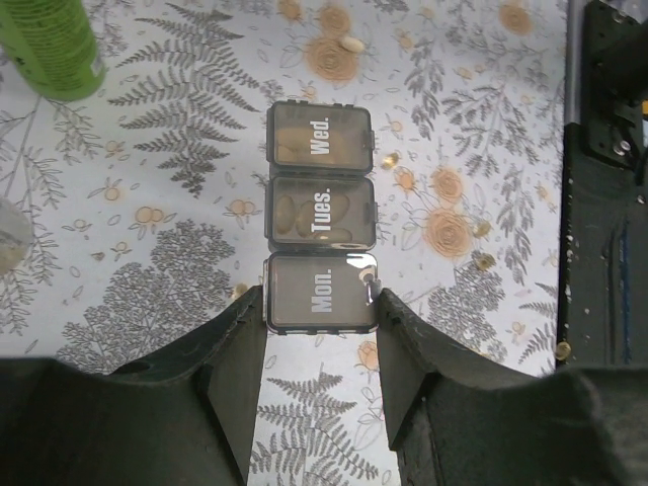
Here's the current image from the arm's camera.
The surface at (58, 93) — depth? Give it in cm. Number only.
25.1
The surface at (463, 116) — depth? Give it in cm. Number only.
35.0
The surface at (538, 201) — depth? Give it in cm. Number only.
34.9
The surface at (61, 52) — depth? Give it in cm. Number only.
22.3
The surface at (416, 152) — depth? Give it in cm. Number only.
32.6
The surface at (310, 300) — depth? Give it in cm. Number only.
13.3
